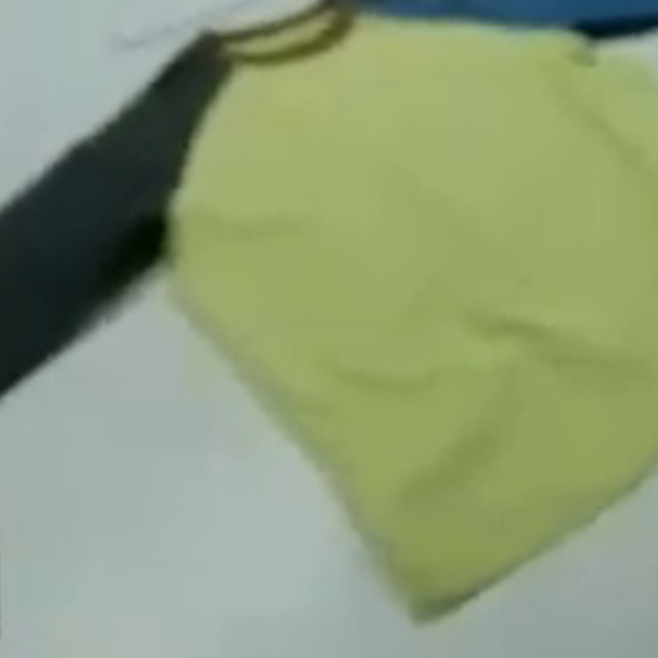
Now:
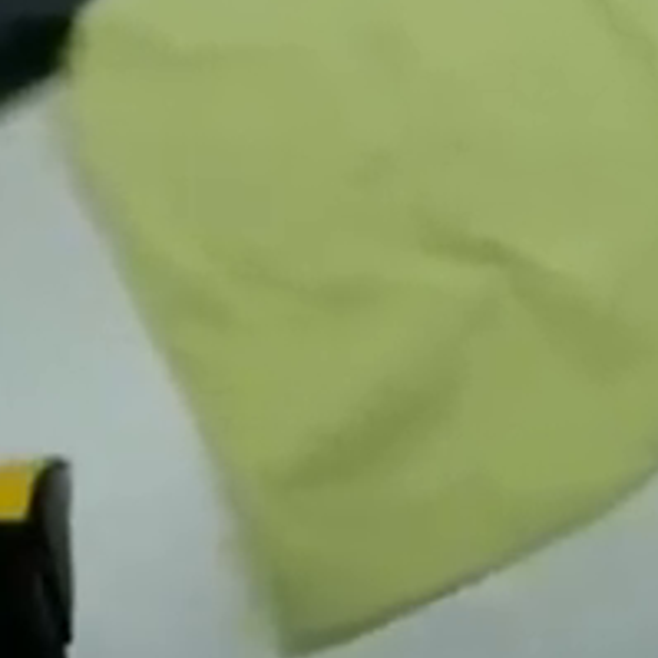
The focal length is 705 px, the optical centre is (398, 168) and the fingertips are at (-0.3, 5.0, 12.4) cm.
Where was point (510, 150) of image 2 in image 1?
[522, 249]
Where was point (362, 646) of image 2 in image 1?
[473, 606]
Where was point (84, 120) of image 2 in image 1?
[198, 293]
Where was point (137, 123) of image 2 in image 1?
[240, 288]
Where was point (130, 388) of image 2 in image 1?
[277, 470]
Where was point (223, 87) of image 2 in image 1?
[297, 247]
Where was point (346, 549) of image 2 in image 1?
[448, 546]
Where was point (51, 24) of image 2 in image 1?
[152, 221]
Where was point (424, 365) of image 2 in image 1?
[484, 414]
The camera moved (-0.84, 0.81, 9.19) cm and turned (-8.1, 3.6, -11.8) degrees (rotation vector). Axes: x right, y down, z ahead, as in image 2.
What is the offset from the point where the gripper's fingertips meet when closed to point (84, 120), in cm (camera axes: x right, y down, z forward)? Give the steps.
In image 1: (198, 293)
Lens distortion: too large to triangulate
Depth ≈ 25.0 cm
Right of the camera ≈ -12.0 cm
Down from the camera ≈ -1.8 cm
Offset = (right, down, depth) - fingertips = (-12.0, -1.8, 25.0) - (-0.3, 5.0, 12.4) = (-11.7, -6.8, 12.6) cm
Is that point where the fingertips would close? no
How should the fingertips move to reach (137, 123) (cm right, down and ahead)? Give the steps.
In image 1: (240, 288)
Lens distortion: too large to triangulate
Depth ≈ 25.3 cm
Right of the camera ≈ -9.9 cm
Down from the camera ≈ -1.7 cm
Offset = (right, down, depth) - fingertips = (-9.9, -1.7, 25.3) - (-0.3, 5.0, 12.4) = (-9.6, -6.7, 12.9) cm
Is that point where the fingertips would close? no
